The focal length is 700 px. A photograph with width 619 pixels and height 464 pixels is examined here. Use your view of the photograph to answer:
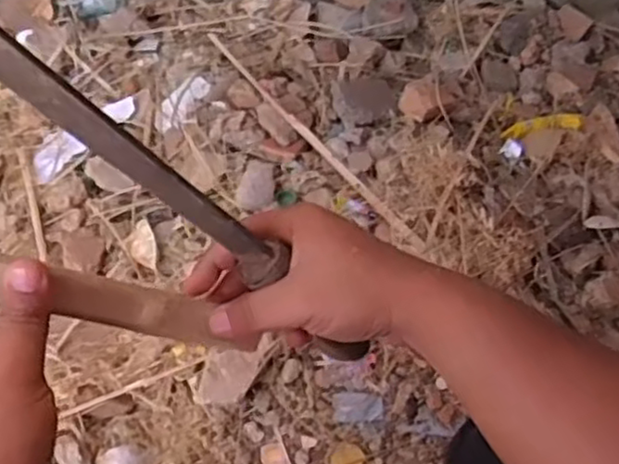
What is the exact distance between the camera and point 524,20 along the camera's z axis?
1.168m

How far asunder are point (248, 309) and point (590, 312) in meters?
0.602

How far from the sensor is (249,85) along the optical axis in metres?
1.112

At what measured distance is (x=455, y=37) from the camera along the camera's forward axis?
114.8cm

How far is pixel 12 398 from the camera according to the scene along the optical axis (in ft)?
1.047

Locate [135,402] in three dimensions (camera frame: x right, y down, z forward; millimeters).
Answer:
(-211, 210, 896)

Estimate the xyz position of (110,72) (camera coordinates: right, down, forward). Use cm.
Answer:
(-33.2, -27.1, 122.0)

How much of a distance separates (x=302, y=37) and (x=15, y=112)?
1.581 feet

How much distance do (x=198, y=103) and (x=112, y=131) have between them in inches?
30.64

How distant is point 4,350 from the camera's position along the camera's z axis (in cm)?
32.7

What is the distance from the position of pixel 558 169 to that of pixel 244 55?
0.541 metres

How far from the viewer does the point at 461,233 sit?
89.3 cm

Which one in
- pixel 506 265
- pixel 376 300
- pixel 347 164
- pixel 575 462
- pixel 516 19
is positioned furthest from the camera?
pixel 516 19

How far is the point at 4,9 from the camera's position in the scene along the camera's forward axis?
1340mm

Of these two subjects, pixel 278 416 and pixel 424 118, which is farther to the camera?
pixel 424 118

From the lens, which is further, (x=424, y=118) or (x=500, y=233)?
(x=424, y=118)

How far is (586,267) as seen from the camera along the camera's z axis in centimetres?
86.8

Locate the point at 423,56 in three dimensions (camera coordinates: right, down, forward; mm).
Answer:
(195, -302, 1173)

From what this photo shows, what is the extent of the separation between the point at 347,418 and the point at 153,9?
0.825 meters

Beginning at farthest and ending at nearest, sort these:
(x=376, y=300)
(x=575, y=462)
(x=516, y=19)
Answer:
(x=516, y=19)
(x=376, y=300)
(x=575, y=462)

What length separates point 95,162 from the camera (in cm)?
107.6

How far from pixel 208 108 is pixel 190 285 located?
714 millimetres

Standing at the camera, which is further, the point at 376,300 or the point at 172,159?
the point at 172,159
